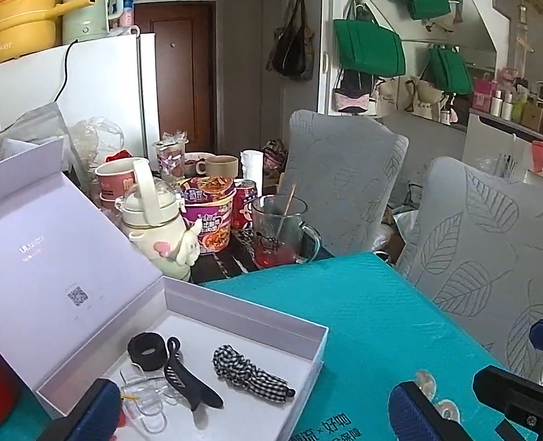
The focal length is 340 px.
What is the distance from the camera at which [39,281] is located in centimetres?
30.6

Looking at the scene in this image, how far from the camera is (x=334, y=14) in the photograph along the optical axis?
172.8cm

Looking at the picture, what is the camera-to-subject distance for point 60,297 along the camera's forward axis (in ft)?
1.02

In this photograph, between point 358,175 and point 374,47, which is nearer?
point 358,175

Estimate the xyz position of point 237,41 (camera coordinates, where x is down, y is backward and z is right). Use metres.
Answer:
(-1.909, -3.245, -0.326)

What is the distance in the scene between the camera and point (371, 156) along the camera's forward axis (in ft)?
2.71

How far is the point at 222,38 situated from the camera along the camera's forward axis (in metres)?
3.46

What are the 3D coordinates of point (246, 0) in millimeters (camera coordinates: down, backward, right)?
(-2262, -2931, -207)

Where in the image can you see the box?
[298,386]

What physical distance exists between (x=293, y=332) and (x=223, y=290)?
0.481ft

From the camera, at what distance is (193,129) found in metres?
3.94

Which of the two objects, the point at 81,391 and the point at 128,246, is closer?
the point at 81,391

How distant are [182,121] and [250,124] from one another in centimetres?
98.2

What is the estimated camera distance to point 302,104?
2206 mm

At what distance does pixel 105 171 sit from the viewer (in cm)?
48.1

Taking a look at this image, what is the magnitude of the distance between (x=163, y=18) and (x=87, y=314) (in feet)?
12.82

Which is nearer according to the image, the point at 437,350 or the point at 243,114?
the point at 437,350

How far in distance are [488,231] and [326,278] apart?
1.034 ft
